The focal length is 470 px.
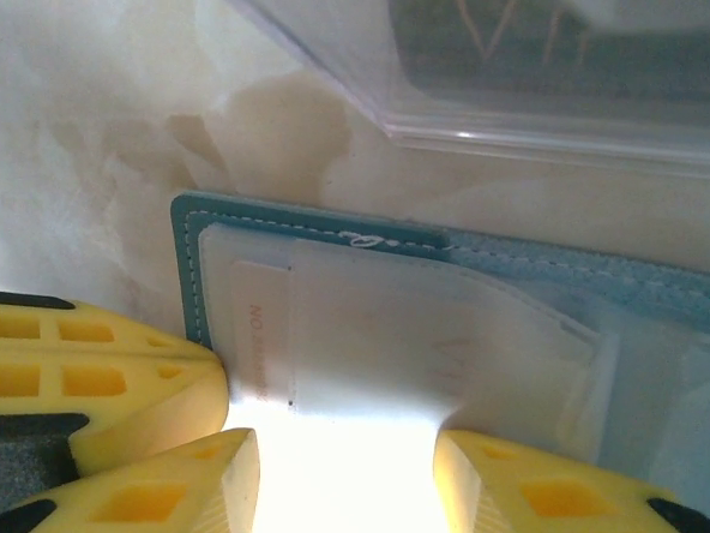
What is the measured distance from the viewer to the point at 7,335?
3.64 inches

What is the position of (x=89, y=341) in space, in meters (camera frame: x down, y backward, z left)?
(0.016, -0.101, 0.058)

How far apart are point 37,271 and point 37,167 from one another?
34mm

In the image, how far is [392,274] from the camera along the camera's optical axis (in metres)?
0.084

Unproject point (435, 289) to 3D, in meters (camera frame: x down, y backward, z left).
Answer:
(0.004, -0.082, -0.014)

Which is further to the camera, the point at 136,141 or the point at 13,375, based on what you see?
the point at 136,141

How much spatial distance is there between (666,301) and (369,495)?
6.9 cm

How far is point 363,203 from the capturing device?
8.4cm

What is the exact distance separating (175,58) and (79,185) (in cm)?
4.5

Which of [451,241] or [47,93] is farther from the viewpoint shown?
[47,93]

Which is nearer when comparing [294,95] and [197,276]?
[294,95]

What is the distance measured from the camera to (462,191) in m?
0.077

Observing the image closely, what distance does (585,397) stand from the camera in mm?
79

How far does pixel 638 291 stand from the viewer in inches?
2.79

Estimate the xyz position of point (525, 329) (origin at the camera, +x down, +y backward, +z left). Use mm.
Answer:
(10, -78, -28)

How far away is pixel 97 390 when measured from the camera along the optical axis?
84 mm

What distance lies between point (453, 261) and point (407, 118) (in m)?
0.025

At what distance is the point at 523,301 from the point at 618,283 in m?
0.014

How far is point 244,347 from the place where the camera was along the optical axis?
0.343ft

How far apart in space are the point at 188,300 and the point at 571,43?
8.9 cm

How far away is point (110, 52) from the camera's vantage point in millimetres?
94
